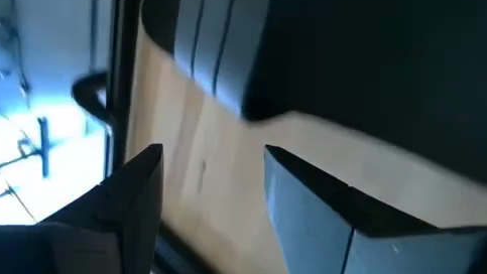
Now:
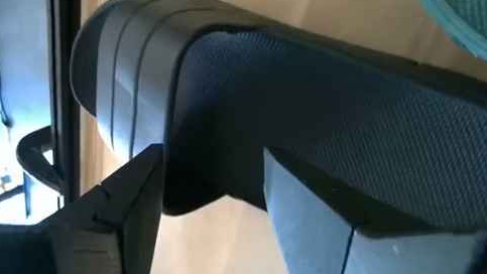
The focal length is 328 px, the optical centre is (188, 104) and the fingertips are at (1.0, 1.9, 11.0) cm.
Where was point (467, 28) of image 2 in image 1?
out of view
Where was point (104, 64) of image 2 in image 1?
out of view
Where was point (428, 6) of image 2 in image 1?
out of view
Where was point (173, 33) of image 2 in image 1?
out of view
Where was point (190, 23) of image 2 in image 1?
out of view
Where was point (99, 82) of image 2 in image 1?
[180, 16]
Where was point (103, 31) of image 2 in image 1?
out of view
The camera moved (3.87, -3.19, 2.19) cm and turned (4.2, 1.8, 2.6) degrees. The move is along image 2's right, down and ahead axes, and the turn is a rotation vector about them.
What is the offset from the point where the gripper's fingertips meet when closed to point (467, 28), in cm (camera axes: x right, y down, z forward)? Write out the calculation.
Same point in image 1: out of view, so can't triangulate
Estimated depth ≈ 9.5 cm
Right of the camera = (x − centre x) × depth / focal length = (467 − 188) × 9.5 / 328 = 8.1 cm
Down from the camera = (y − centre y) × depth / focal length = (28 − 104) × 9.5 / 328 = -2.2 cm
Offset = (right, down, depth) − fingertips = (8.1, -2.2, 9.5) − (1.0, 1.9, 11.0) = (7.1, -4.1, -1.5) cm
If I closed now, would that point be between the fingertips? no
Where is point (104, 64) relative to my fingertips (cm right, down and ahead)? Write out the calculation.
Same point in image 1: out of view, so can't triangulate
Estimated depth ≈ 17.5 cm
Right of the camera = (x − centre x) × depth / focal length = (104 − 188) × 17.5 / 328 = -4.5 cm
Down from the camera = (y − centre y) × depth / focal length = (64 − 104) × 17.5 / 328 = -2.1 cm
Offset = (right, down, depth) − fingertips = (-4.5, -2.1, 17.5) − (1.0, 1.9, 11.0) = (-5.5, -4.0, 6.5) cm
If I closed now, would that point be between the fingertips? no
